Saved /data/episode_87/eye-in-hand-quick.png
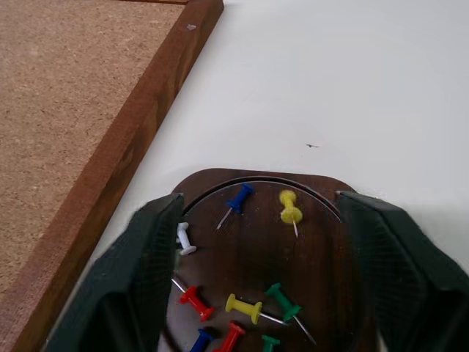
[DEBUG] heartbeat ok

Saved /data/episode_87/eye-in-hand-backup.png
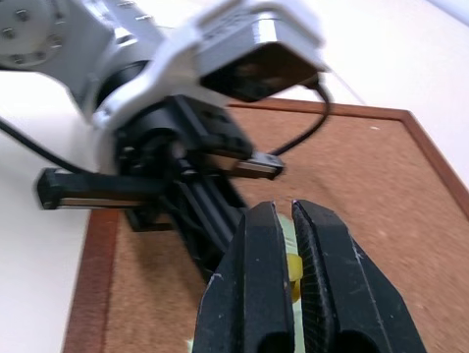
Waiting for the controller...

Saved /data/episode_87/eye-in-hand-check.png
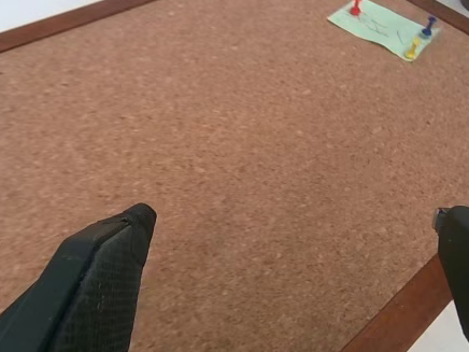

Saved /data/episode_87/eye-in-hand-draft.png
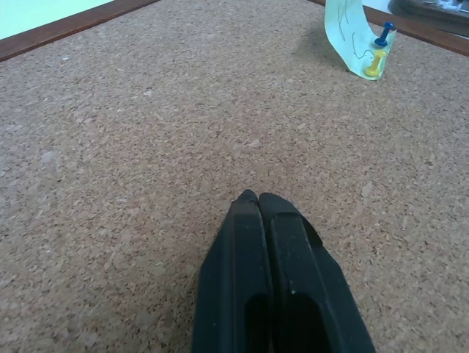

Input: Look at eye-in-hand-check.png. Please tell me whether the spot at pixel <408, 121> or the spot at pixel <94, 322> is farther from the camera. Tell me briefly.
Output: The spot at pixel <408, 121>, by depth.
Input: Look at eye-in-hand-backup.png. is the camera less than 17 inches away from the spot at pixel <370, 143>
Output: yes
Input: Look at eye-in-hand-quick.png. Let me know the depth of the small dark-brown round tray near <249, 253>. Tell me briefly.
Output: I'd estimate 4.9 inches.
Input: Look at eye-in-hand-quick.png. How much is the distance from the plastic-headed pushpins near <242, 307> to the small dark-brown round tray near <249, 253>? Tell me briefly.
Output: Approximately 0.8 inches.
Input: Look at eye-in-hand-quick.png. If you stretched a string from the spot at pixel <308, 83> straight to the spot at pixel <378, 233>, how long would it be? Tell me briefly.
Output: My estimate is 4.6 inches.
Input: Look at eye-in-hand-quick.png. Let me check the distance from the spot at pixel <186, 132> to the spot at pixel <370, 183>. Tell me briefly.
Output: They're about 3.9 inches apart.
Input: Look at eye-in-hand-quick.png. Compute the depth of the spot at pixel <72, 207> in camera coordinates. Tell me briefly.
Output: The camera is 5.4 inches from the spot at pixel <72, 207>.
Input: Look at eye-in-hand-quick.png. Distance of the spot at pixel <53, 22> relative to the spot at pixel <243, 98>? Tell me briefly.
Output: Approximately 6.4 inches.
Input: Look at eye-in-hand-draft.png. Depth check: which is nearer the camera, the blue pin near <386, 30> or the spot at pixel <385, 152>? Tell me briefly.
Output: I'd say the spot at pixel <385, 152>.
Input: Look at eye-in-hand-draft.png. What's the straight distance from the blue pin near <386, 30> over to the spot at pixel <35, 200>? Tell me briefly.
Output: Looks like 7.9 inches.
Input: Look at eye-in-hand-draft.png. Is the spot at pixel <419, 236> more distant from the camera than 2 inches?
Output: yes
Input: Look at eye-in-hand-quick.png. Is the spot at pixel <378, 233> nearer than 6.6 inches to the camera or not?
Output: yes
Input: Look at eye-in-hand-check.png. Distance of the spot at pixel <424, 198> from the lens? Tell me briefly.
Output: 8.3 inches or so.
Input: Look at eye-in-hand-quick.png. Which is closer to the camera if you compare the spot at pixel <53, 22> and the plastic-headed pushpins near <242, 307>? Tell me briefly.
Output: That would be the plastic-headed pushpins near <242, 307>.
